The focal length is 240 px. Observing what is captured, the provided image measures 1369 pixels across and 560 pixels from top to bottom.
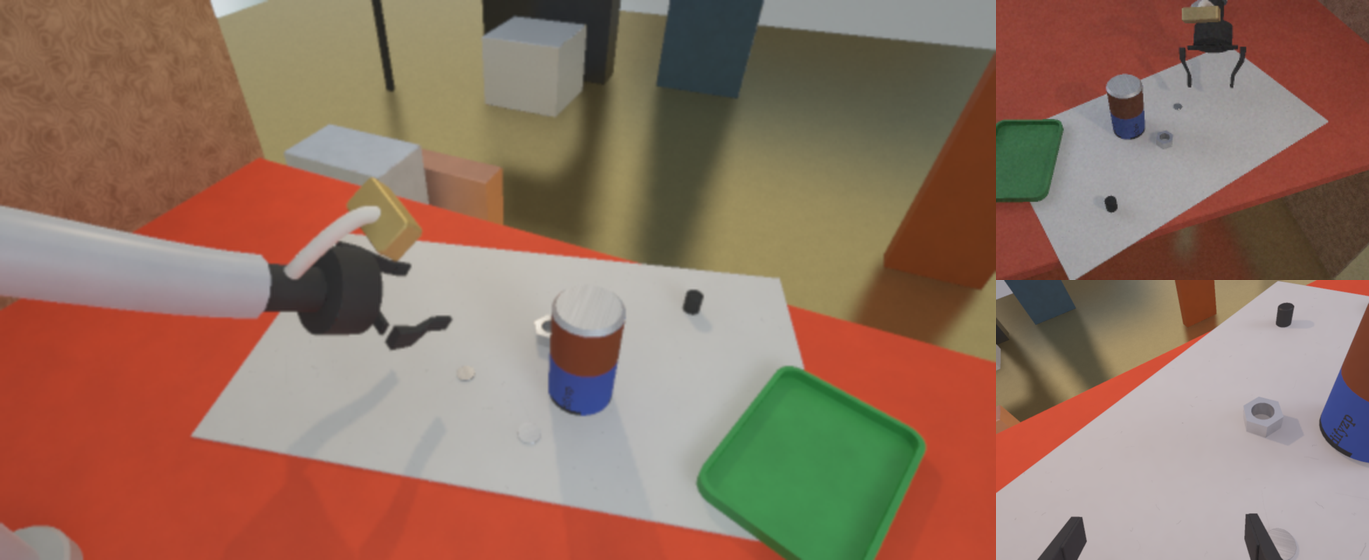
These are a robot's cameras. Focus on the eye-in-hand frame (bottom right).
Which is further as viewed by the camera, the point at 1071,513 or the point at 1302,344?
the point at 1302,344

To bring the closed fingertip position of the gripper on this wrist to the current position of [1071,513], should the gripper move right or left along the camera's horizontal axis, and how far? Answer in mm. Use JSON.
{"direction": "left", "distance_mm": 88}

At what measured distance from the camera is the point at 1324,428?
0.198m

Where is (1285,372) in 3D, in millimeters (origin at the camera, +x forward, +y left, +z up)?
(265, -116, 54)

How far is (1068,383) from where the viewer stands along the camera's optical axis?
184.5 centimetres

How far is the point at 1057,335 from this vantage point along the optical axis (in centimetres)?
239.8

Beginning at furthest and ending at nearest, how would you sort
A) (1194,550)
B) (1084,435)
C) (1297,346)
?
(1297,346) > (1084,435) > (1194,550)

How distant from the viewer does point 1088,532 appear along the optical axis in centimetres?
19.3

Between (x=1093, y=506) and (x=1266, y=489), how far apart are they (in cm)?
14.8

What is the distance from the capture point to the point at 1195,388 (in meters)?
0.276

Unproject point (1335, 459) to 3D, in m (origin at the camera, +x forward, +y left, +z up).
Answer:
(0.194, -0.126, -0.032)

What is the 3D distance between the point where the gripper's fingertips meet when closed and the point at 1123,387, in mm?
220

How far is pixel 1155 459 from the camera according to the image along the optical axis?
0.225 m

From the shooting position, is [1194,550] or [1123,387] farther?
[1123,387]

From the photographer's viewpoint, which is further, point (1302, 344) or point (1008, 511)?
point (1302, 344)

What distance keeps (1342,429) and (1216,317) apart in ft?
6.849

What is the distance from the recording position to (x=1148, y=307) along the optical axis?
95.04 inches

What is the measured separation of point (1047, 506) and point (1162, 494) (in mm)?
108

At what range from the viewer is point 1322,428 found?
203 millimetres

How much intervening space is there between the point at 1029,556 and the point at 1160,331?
208.6 cm

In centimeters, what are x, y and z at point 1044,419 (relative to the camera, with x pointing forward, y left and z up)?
(29.4, 17.2, 0.1)

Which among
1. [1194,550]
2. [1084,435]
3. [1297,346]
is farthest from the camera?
[1297,346]

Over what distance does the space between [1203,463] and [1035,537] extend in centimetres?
15.6

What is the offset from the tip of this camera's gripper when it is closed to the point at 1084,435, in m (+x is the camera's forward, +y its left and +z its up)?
(0.141, 0.099, 0.037)

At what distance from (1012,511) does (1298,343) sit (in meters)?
0.359

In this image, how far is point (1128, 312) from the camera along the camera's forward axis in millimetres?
2430

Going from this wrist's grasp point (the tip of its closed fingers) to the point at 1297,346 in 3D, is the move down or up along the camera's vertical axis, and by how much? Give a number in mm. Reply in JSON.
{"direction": "up", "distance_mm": 145}
